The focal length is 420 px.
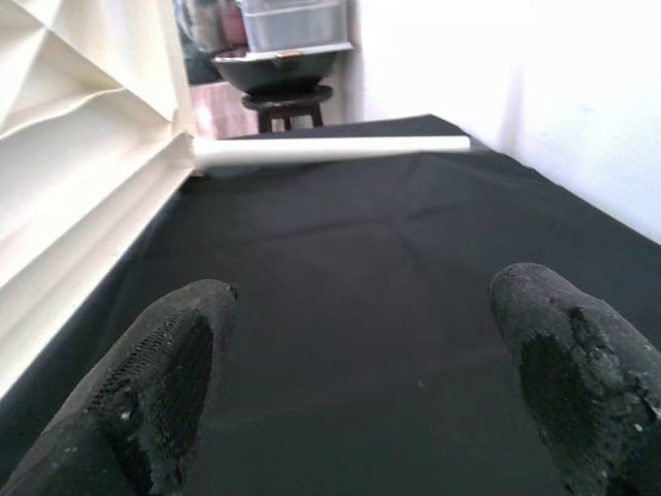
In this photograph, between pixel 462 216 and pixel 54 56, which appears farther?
pixel 462 216

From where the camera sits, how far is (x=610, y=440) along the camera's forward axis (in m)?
0.061

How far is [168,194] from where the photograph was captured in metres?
0.549

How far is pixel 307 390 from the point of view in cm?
29.8

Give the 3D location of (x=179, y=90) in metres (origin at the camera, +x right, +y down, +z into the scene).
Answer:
(-0.212, -0.215, 0.603)

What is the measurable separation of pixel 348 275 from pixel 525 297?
0.332 meters

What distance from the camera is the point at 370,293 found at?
0.387m

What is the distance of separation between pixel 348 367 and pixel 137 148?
1.244 ft

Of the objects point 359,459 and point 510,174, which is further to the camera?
point 510,174

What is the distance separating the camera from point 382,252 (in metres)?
0.446

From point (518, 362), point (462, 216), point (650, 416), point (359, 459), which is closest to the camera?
point (650, 416)

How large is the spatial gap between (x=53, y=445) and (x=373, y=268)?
1.232 ft

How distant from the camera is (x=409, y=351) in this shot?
323 millimetres

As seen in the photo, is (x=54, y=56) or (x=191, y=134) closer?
(x=54, y=56)

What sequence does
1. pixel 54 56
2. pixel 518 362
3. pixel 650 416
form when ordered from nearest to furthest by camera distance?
1. pixel 650 416
2. pixel 518 362
3. pixel 54 56

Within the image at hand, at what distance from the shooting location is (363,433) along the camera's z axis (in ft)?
0.871

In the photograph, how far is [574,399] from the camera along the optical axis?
0.068m

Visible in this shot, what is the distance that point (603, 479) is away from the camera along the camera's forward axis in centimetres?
6.3

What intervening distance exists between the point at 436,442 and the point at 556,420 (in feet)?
0.677

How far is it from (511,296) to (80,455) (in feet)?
0.267

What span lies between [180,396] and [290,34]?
1.246 metres

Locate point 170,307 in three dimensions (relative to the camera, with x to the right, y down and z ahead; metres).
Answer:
(-0.029, 0.013, 0.079)

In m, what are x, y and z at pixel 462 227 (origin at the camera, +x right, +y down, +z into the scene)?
(0.155, -0.014, 0.481)
